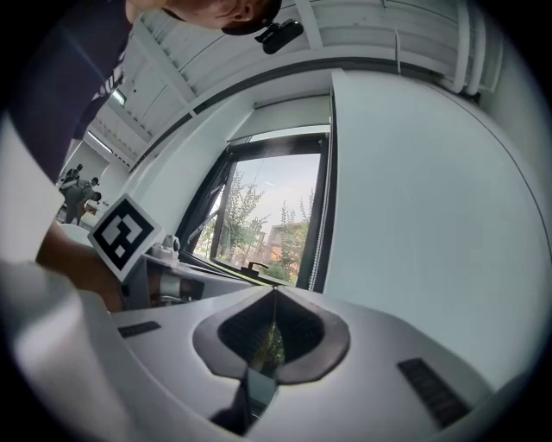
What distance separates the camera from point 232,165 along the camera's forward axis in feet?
2.962

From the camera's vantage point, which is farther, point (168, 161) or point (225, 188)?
point (225, 188)

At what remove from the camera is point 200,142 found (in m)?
0.672

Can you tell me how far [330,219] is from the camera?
15.00 inches

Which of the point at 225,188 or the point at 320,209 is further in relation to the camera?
the point at 225,188

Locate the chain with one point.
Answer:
[323, 224]

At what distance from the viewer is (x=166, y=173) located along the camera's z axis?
53.6cm

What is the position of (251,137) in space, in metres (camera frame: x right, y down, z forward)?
(-0.184, -0.595, 0.808)

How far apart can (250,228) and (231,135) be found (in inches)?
29.80

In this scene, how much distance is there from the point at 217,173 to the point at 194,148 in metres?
0.214

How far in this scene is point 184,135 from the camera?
4.057ft

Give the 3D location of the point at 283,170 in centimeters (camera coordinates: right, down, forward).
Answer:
(3.4, -31.8, 76.1)

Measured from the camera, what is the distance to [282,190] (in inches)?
28.53

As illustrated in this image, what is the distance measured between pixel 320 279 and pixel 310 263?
6.7cm

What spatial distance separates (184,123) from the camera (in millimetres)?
1514

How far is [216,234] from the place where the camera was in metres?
0.817

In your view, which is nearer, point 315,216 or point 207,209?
point 315,216

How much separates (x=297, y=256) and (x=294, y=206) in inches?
10.03
